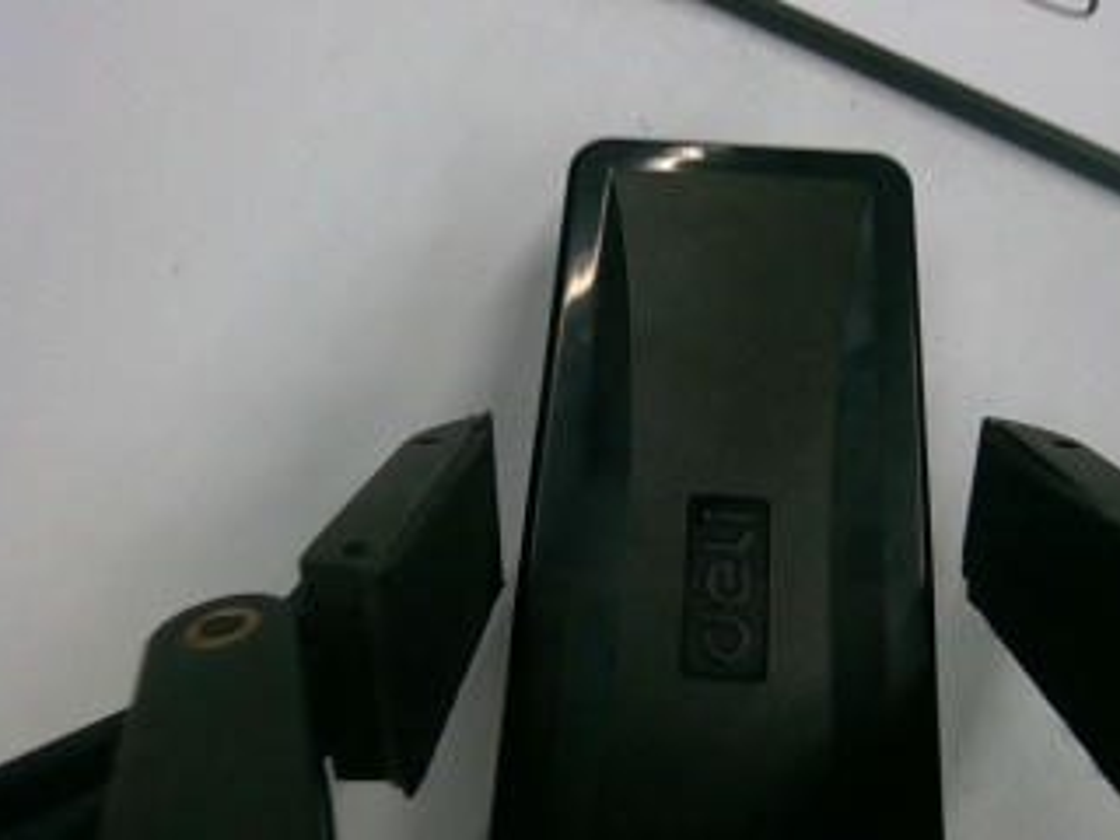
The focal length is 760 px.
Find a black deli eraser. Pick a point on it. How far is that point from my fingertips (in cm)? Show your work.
Where the fingertips would meet: at (733, 470), depth ~ 11.4 cm
Black deli eraser: at (722, 708), depth ~ 7.6 cm
Ahead = object depth - fingertip depth = 7.6 - 11.4 = -3.8 cm
Right of the fingertips ~ -0.4 cm
Down from the fingertips ~ 2.1 cm
Straight-line distance = sqrt(ahead**2 + right**2 + down**2) = sqrt((-3.8)**2 + (-0.4)**2 + 2.1**2) = 4.4 cm
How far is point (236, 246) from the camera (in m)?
0.138
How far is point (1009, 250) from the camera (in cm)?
13.8
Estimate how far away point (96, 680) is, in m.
0.118
